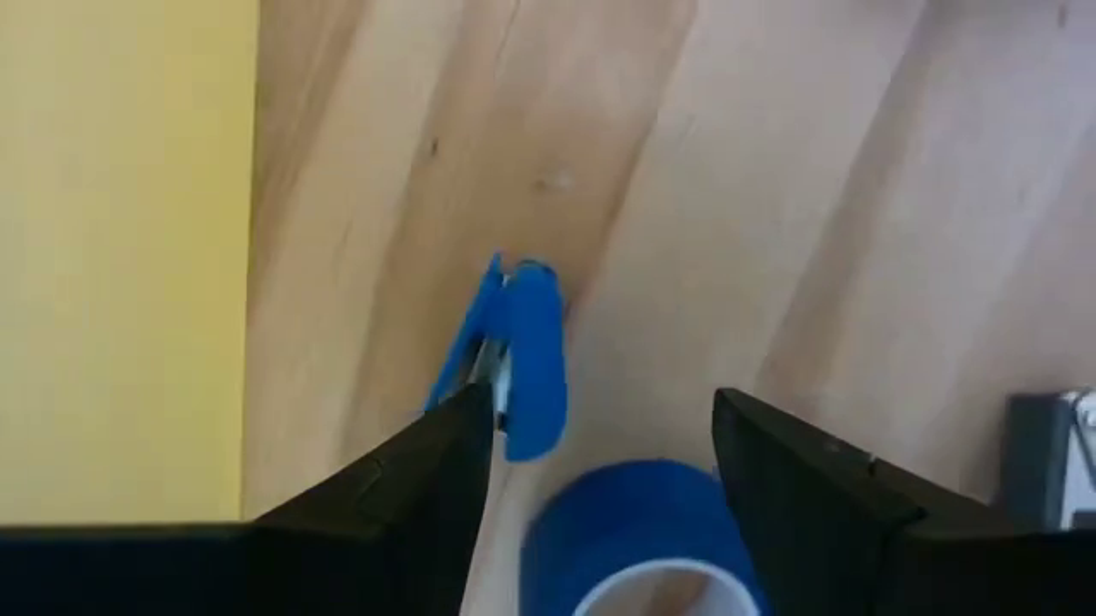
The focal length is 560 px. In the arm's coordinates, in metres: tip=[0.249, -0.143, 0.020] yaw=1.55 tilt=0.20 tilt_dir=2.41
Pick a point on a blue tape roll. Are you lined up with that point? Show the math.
Blue tape roll: at (641, 515)
Where the gripper would land: (584, 376)
Gap right in the image ≈ 0.011 m
Gap up in the image ≈ -0.029 m
Image right, in the arm's axes = (cos(yaw), sin(yaw)) = (cos(1.55), sin(1.55)) = (0.021, 1.000)
Image up, in the arm's axes = (-sin(yaw), cos(yaw)) = (-1.000, 0.021)
Move = gap right × image right + gap up × image up = 0.011 × (0.021, 1.000) + (-0.029) × (-1.000, 0.021) = (0.029, 0.010) m
Target = tip + move = (0.249, -0.143) + (0.029, 0.010) = (0.278, -0.133) m
Length of the move = √(0.029² + 0.010²) = 0.031 m
Lined up (within 0.02 m)? 0.031 ≥ 0.02, so no
